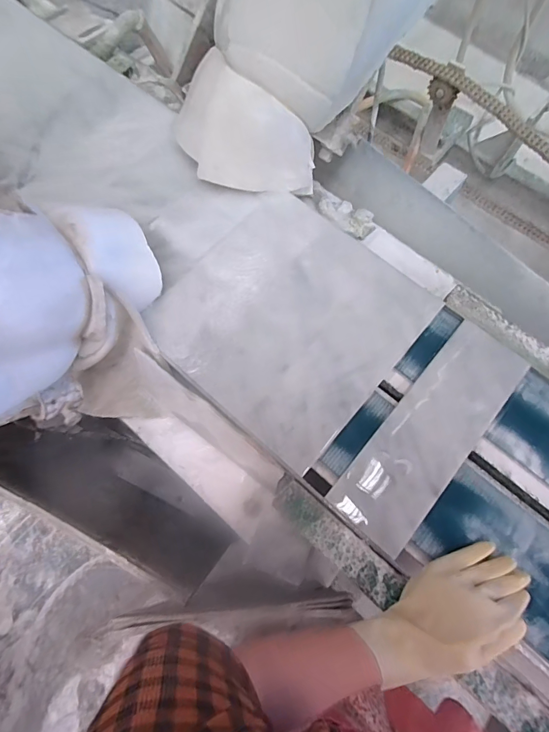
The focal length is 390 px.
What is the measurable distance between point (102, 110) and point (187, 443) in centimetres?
55.7

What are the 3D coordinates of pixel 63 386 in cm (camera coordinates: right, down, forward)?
(-26.6, 2.6, 48.9)

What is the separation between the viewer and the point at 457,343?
1.697 ft

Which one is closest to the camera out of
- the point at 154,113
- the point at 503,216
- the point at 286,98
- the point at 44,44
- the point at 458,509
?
the point at 458,509

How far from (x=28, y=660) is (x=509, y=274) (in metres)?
1.473

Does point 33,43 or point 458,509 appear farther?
point 33,43

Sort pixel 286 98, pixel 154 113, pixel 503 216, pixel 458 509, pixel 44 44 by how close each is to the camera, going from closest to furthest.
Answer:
pixel 458 509
pixel 286 98
pixel 154 113
pixel 44 44
pixel 503 216

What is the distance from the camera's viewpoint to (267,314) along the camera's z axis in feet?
1.713

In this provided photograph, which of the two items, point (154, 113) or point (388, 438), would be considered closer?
point (388, 438)

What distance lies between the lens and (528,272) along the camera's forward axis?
0.616 meters

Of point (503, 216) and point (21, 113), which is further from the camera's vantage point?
point (503, 216)

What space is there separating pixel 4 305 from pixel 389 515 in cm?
45.0

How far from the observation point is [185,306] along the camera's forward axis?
53.2cm

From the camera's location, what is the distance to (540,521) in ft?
1.510

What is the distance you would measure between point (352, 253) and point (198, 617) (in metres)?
0.520

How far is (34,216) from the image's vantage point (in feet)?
1.305

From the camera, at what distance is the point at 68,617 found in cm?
108.3

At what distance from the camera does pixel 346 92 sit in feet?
1.752

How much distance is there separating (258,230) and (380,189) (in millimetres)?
268

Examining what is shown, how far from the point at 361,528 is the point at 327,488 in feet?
0.188

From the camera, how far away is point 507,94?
4.952 ft

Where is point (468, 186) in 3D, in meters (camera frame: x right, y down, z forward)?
(0.683, -0.634, 1.371)

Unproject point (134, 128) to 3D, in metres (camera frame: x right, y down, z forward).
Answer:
(-0.224, -0.380, 0.621)
